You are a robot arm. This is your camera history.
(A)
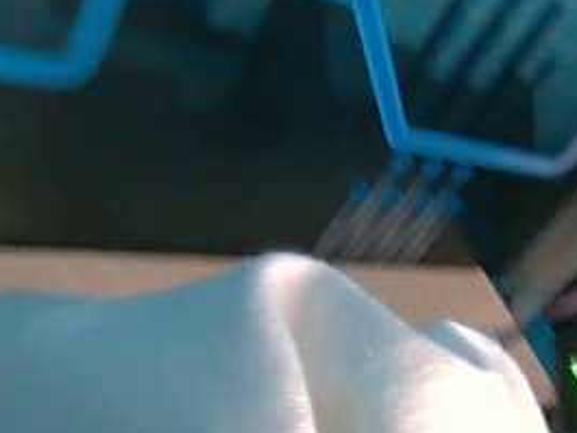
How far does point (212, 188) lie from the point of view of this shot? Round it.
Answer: 25 inches
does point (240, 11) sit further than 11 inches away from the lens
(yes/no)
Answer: yes
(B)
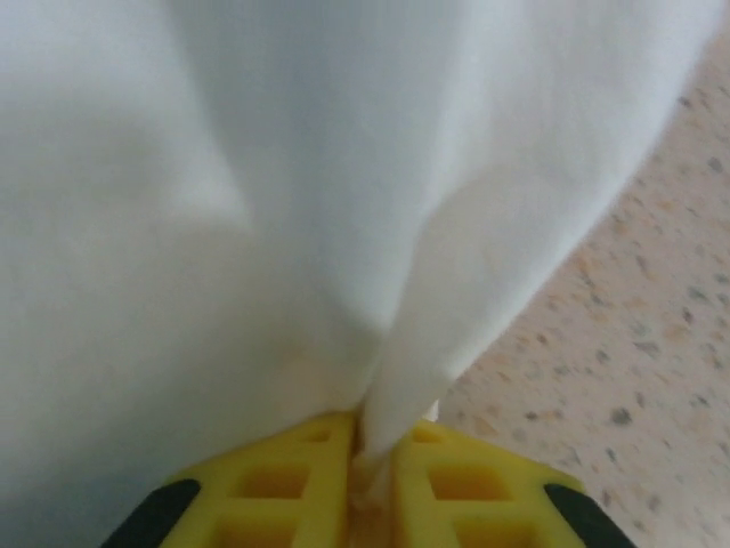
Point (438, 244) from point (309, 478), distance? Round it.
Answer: 2 inches
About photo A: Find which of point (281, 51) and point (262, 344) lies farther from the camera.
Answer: point (281, 51)
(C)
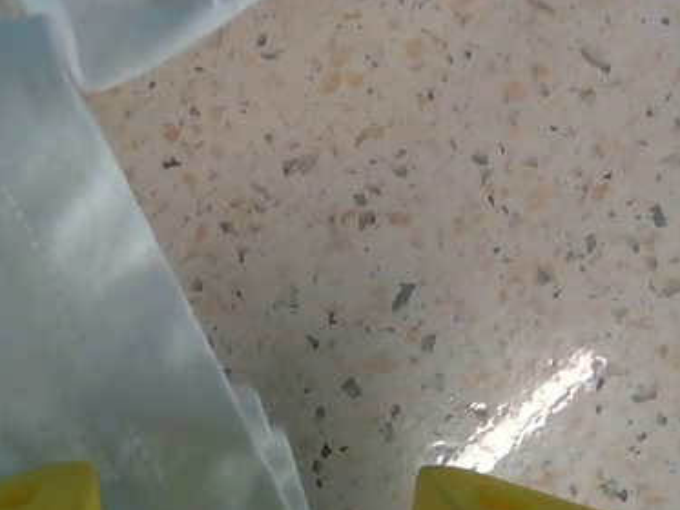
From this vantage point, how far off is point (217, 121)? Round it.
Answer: 5 inches
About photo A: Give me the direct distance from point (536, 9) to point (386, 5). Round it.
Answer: 5 inches
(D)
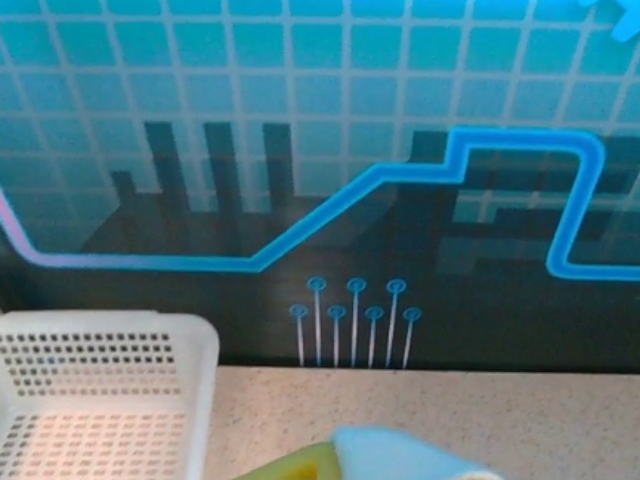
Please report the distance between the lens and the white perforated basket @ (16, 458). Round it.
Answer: 21 inches
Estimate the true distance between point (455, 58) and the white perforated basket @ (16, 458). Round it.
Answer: 21 inches
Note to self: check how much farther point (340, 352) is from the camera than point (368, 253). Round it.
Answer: 4 inches
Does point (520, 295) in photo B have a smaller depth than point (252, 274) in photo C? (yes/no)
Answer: yes
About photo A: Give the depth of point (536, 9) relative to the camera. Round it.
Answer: 25 inches
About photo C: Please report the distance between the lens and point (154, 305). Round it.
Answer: 4 inches
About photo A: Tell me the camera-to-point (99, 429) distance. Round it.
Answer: 3 inches
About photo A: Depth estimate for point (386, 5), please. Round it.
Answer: 23 inches
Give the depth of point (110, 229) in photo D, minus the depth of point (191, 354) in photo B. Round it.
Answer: 16 inches
